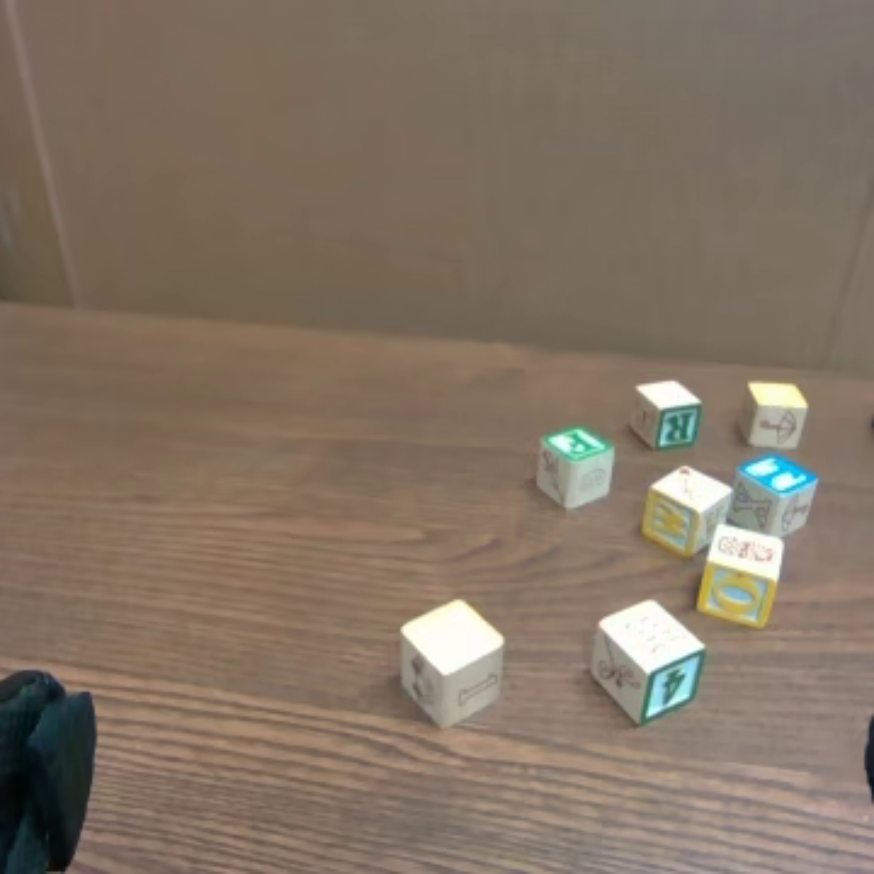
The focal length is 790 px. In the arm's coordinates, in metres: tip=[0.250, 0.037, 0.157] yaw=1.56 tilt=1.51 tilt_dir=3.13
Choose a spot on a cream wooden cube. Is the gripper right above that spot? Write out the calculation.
Cream wooden cube: at (455, 647)
Spot straight below the gripper: below the image
Offset right in the image: about 0.007 m
Offset up in the image: about 0.152 m
Image right, in the arm's axes = (cos(yaw), sin(yaw)) = (cos(1.56), sin(1.56)) = (0.011, 1.000)
Image up, in the arm's axes = (-sin(yaw), cos(yaw)) = (-1.000, 0.011)
Move = offset right * image right + offset up * image up = 0.007 * (0.011, 1.000) + 0.152 * (-1.000, 0.011) = (-0.152, 0.009) m
Goal = tip + move = (0.250, 0.037) + (-0.152, 0.009) = (0.098, 0.046) m
Distance to move = sqrt((-0.152)^2 + 0.009^2) = 0.152 m
Lined up (within 0.02 m)? 0.152 >= 0.02, so no
